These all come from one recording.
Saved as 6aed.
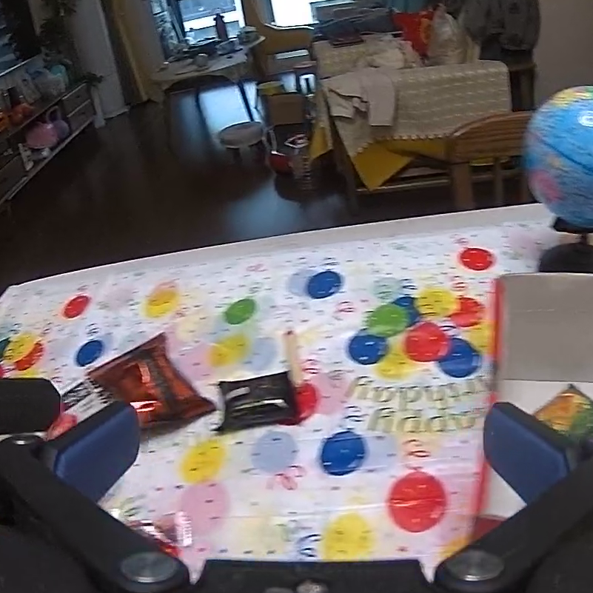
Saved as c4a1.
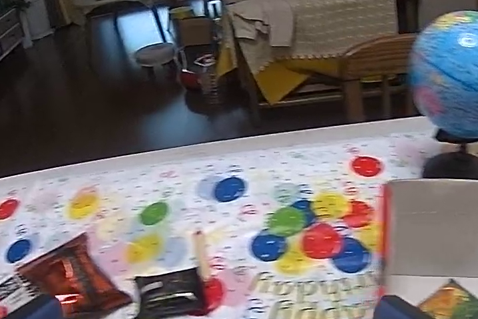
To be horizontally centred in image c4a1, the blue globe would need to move left.
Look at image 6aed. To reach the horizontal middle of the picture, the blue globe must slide left.
